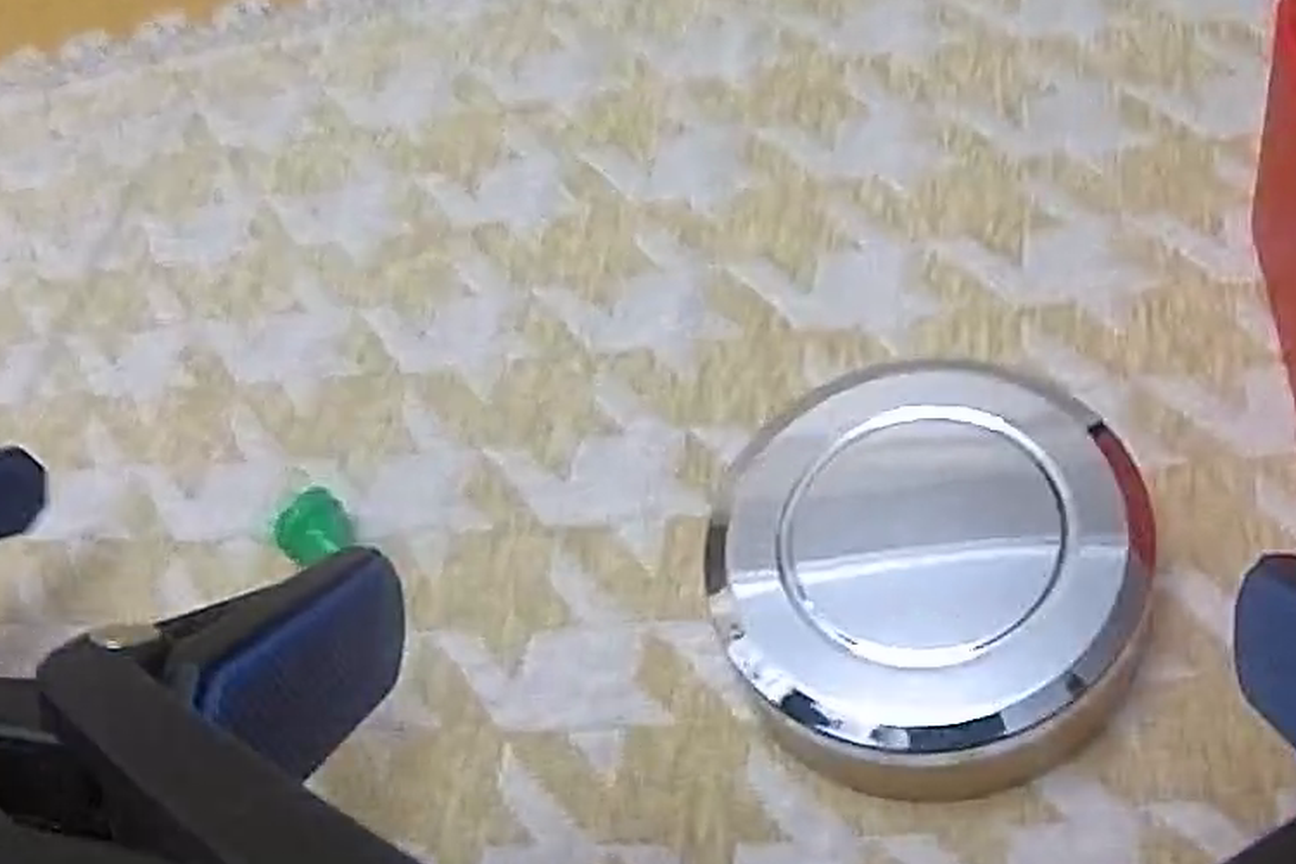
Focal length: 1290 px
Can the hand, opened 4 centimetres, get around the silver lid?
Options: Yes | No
No
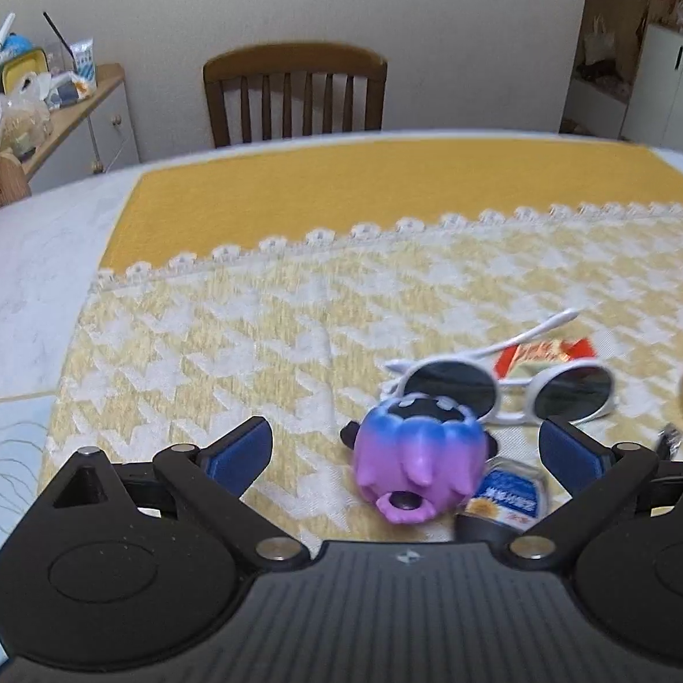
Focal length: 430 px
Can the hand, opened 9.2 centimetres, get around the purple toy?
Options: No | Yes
Yes
